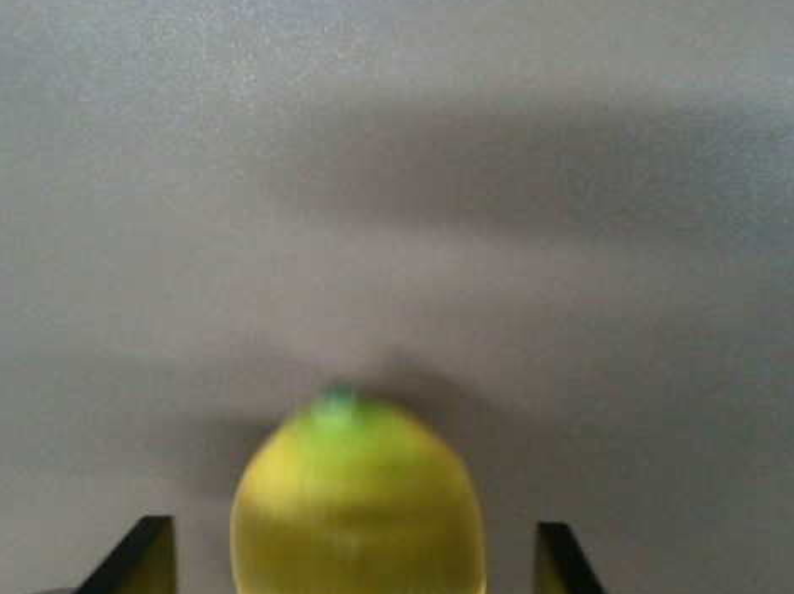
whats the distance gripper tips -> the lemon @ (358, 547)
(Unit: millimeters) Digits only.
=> 36
